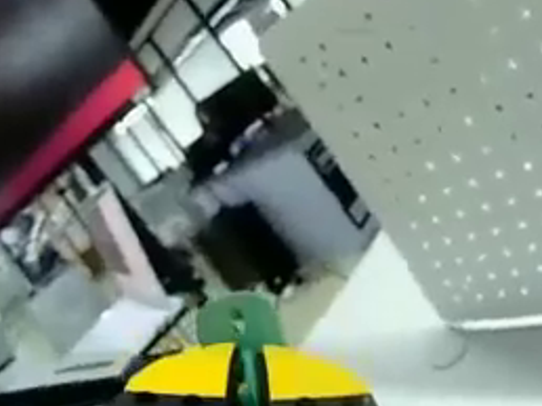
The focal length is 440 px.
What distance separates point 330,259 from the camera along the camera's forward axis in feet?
8.936

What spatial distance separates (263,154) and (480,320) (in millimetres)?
2213

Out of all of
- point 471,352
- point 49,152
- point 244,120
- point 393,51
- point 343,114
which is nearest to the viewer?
point 393,51

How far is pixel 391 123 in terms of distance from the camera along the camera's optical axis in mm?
347

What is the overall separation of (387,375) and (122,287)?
0.667 metres

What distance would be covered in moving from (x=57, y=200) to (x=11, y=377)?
4.656m

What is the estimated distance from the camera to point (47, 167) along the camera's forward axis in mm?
699

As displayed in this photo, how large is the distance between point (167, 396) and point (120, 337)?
2.632ft

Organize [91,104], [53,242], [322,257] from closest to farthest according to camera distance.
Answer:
[91,104]
[322,257]
[53,242]

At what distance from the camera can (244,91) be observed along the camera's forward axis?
10.291 ft

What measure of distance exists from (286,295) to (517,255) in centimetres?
234.5

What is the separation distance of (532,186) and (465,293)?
15.5 centimetres

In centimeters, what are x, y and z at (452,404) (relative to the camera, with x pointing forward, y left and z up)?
(37.5, -17.5, -20.0)

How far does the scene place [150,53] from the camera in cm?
528.4

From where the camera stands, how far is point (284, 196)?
8.591ft

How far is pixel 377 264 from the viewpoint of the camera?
0.700 m

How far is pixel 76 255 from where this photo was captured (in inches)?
168.87

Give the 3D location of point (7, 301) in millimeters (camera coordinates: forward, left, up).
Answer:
(4314, 2919, -1211)

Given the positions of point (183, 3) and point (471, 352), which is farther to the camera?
point (183, 3)

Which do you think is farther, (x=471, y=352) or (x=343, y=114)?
(x=471, y=352)

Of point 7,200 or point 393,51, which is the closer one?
point 393,51

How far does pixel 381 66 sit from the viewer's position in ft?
1.044

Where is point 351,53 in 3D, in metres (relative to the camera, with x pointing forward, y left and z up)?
(0.327, -0.064, 0.114)
